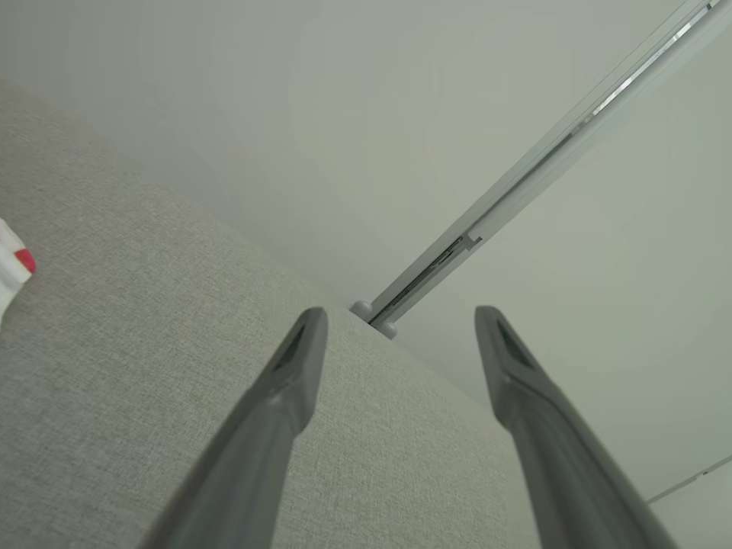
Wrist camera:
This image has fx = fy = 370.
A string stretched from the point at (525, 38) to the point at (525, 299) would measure 47.7 cm.
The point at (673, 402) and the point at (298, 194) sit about 104.6 cm from each other.
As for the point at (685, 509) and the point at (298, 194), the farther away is the point at (685, 509).
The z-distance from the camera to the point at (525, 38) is 56.4 cm.
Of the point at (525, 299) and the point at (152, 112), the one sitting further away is the point at (525, 299).
